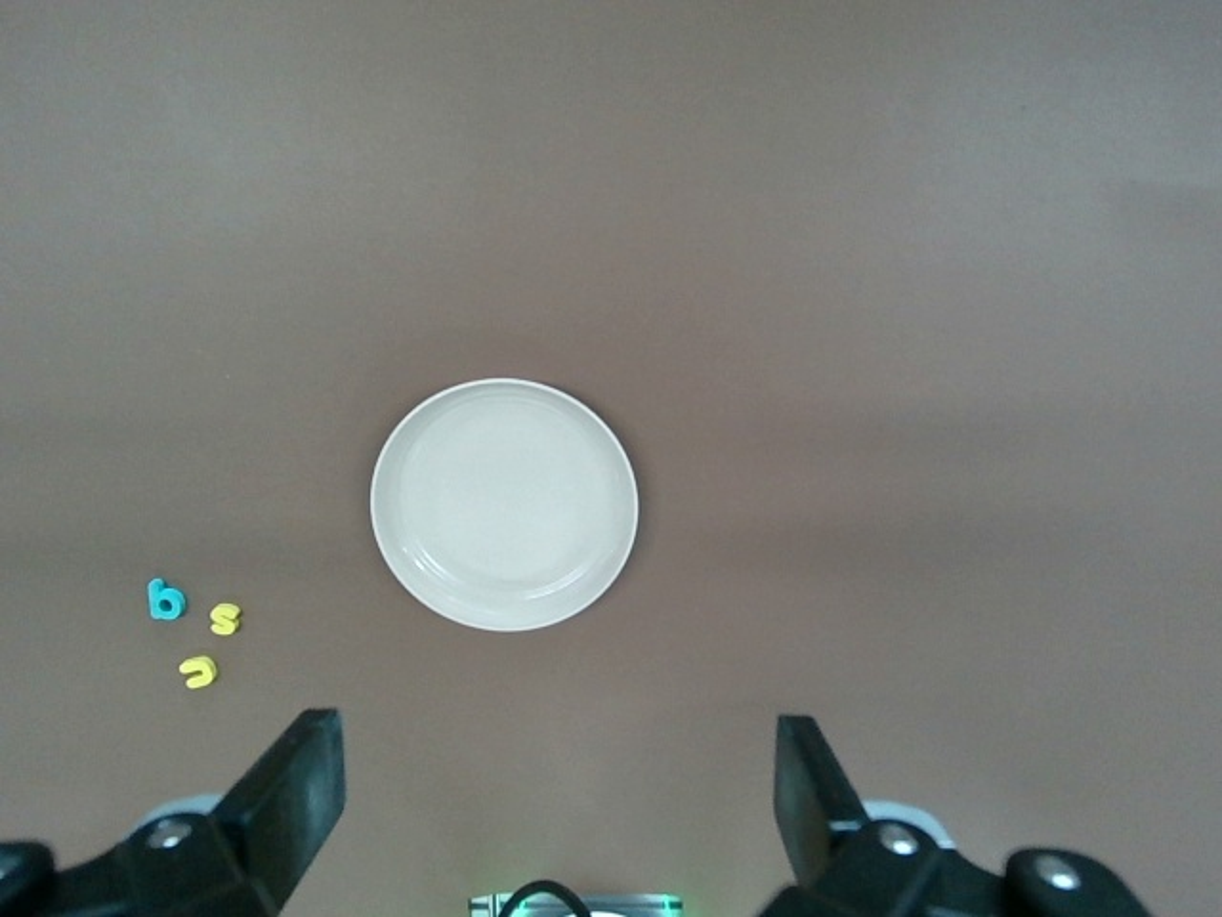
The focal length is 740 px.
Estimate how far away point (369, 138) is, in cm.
50.2
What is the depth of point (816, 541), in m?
0.58
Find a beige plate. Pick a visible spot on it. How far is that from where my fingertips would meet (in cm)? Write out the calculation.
Where the fingertips would meet: at (567, 730), depth ≈ 16.4 cm
Beige plate: at (506, 505), depth ≈ 57.0 cm
Ahead = object depth - fingertip depth = 57.0 - 16.4 = 40.6 cm
Right of the fingertips ≈ -7.3 cm
Down from the fingertips ≈ -2.6 cm
Total distance = sqrt(ahead^2 + right^2 + down^2) = sqrt(40.6^2 + (-7.3)^2 + (-2.6)^2) = 41.3 cm
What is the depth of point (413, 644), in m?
0.61
